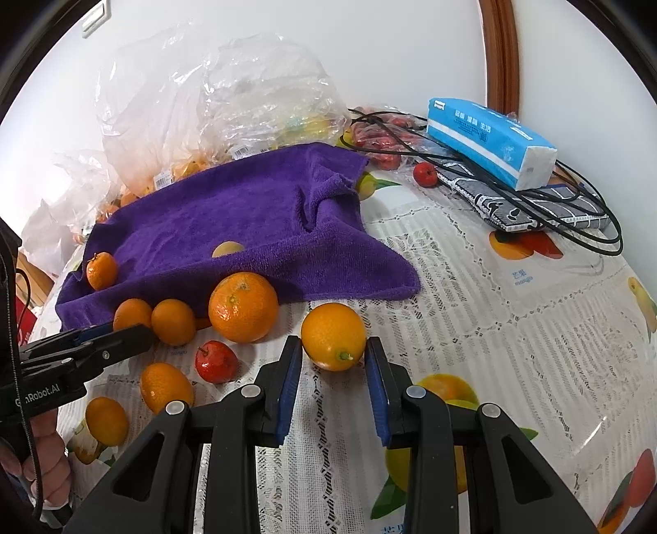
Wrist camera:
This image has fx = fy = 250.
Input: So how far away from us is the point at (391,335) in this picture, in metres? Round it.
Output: About 0.14 metres.
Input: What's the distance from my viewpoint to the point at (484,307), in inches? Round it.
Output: About 5 inches.
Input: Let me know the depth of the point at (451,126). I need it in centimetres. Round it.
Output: About 24 centimetres.
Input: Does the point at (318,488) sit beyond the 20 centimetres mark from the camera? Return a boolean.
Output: False
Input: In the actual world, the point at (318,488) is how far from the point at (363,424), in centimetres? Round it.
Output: About 4 centimetres.
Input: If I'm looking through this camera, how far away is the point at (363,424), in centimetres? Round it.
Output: About 11 centimetres.
